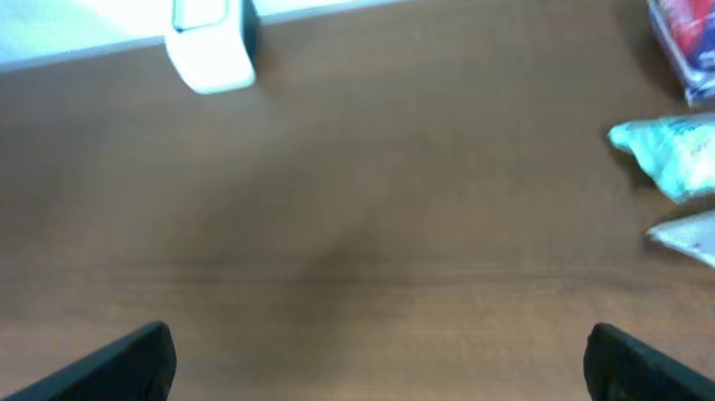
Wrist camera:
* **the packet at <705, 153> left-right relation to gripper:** Right
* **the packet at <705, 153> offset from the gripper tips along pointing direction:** 19.9 centimeters
